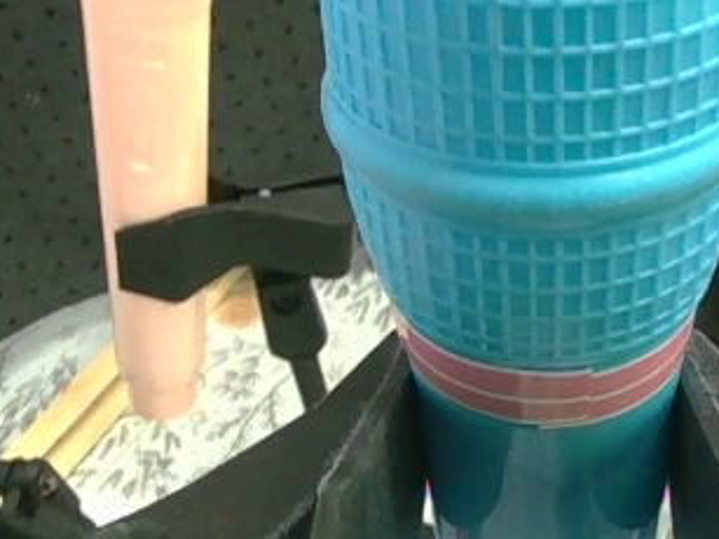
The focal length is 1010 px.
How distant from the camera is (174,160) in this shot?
0.33m

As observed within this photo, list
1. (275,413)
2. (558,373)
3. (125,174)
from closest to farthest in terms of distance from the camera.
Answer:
(558,373) < (125,174) < (275,413)

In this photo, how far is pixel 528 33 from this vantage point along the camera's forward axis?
78 millimetres

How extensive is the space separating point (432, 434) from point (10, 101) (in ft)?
1.73

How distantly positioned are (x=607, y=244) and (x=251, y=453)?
0.127 feet

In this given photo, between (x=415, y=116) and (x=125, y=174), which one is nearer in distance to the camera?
(x=415, y=116)

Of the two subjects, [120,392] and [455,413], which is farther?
[120,392]

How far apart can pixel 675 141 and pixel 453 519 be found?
62 mm

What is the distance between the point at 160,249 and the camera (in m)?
0.34

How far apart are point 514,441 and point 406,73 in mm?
46

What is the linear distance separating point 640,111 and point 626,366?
0.03m

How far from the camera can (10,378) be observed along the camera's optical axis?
74.0 cm

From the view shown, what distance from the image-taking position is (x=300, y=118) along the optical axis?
2.175ft

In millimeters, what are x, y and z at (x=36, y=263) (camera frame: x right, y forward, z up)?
(-202, 701, 5)

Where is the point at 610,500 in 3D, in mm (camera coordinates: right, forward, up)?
(30, 118, -27)

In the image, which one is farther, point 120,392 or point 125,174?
point 120,392

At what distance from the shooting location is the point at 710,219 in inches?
3.72

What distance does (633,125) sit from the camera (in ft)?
0.27

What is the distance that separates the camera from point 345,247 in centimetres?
35.4

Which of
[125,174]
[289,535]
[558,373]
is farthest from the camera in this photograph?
[125,174]

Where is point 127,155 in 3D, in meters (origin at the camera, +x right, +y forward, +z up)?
(-0.069, 0.329, 0.035)

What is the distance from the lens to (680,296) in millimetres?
99
